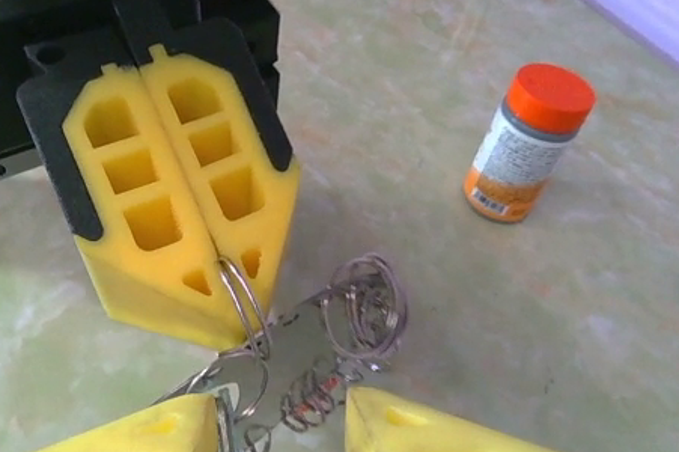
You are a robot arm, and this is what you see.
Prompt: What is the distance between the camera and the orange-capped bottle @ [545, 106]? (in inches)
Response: Somewhere near 14.2 in.

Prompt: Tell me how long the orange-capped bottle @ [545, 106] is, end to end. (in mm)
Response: Around 115 mm long.

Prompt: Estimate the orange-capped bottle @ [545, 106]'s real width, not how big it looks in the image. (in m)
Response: It measures about 0.047 m.

